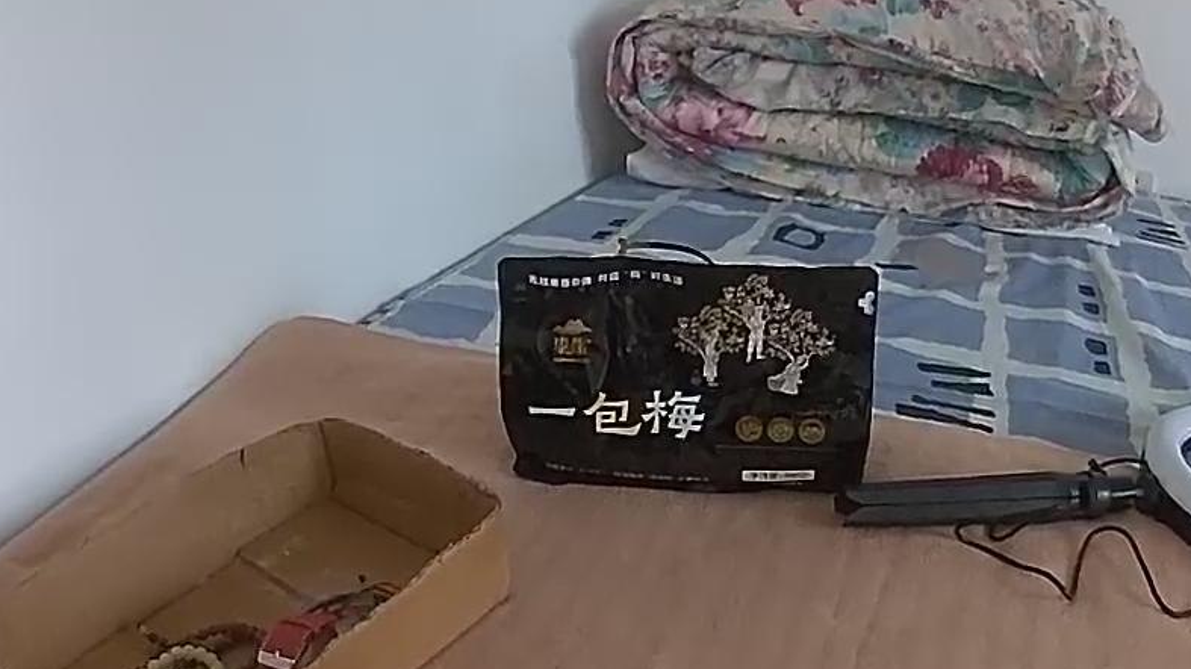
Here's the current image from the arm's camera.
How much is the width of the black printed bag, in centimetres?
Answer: 15.3 cm
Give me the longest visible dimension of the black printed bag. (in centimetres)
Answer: 23.6 cm
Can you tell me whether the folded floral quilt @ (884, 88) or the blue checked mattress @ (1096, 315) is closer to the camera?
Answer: The blue checked mattress
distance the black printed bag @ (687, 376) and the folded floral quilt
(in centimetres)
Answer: 74.7 cm
